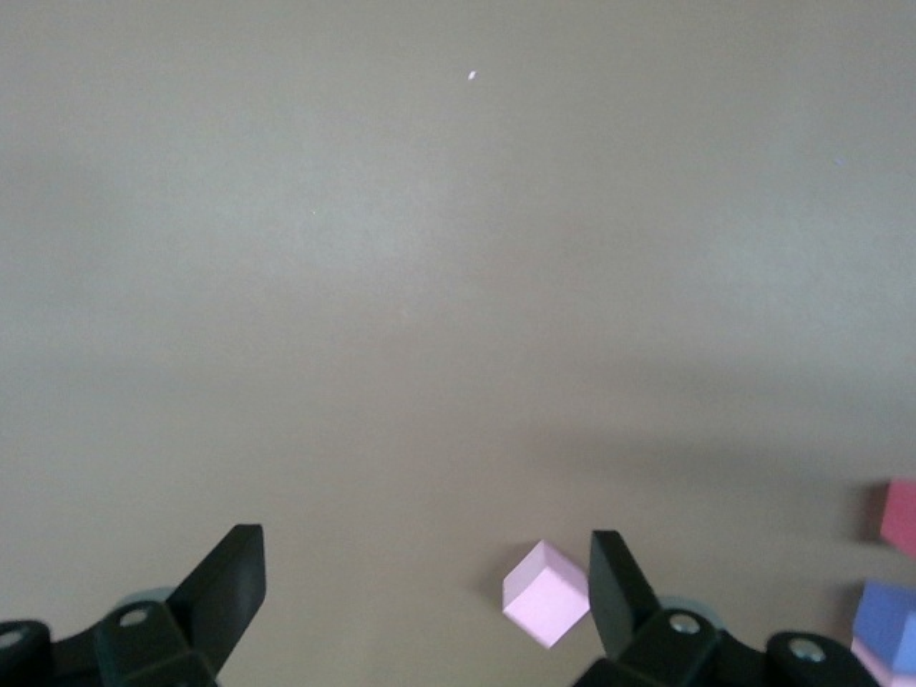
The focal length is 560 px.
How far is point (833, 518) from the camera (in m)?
0.566
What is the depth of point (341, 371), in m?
0.589
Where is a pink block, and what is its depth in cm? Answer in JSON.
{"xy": [546, 593], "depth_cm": 53.1}
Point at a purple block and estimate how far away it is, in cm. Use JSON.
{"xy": [885, 616], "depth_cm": 53.3}
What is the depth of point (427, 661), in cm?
62.0
